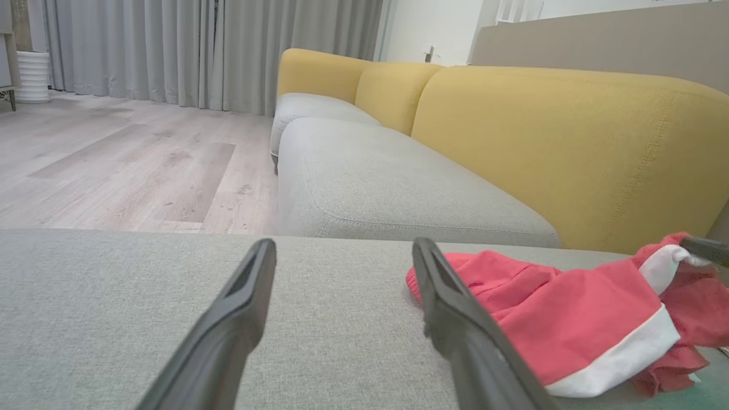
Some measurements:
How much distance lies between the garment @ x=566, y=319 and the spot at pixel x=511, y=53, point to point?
158.9 cm
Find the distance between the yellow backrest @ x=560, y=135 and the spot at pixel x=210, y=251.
83.7 cm
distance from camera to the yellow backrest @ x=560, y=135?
85.5 cm
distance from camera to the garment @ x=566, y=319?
24.4 cm
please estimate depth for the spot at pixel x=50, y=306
23.0 cm
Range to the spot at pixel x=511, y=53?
156.0 cm
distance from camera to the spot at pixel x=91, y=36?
282.0 cm
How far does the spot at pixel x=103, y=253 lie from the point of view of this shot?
30.7 cm
